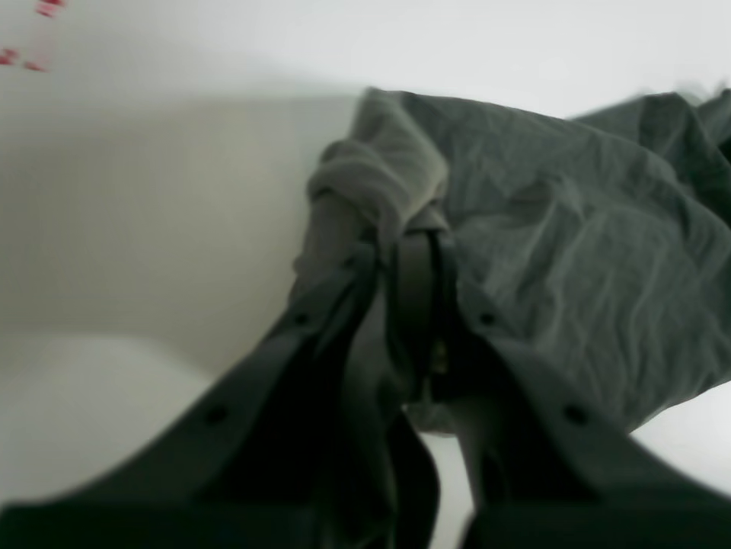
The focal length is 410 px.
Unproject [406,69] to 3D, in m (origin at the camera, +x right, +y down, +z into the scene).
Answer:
(0.029, -0.138, 0.279)

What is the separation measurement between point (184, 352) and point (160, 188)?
0.273 ft

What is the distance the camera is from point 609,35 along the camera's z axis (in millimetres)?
361

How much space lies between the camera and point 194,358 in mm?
209

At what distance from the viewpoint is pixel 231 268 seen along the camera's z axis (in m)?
0.222

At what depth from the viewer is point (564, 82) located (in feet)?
1.071

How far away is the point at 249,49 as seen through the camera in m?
0.246

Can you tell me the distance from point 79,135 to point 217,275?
0.092 meters

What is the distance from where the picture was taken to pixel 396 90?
27.4cm

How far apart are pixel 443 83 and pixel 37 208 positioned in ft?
0.801

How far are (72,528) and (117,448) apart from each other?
0.591 ft

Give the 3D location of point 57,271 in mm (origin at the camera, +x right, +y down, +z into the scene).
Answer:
(-138, -1, 198)

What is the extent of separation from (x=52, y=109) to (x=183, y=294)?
0.349 feet

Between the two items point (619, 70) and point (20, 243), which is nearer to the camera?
point (20, 243)

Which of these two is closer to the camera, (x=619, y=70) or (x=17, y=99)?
(x=17, y=99)

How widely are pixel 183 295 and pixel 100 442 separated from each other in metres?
0.073

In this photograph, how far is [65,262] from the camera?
0.200 metres

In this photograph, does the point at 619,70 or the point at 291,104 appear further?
the point at 619,70

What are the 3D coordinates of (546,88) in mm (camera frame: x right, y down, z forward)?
(144, -147, 318)

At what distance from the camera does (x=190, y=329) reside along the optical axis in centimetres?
21.1

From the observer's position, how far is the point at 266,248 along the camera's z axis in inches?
9.02
